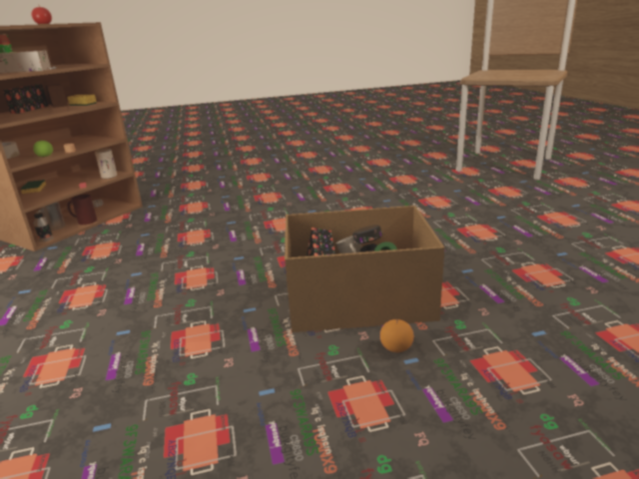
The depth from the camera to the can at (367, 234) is 1.33 m.
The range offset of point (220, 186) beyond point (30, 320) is 1.08 m.
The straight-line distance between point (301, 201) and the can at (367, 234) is 0.89 m.
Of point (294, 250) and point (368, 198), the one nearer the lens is point (294, 250).
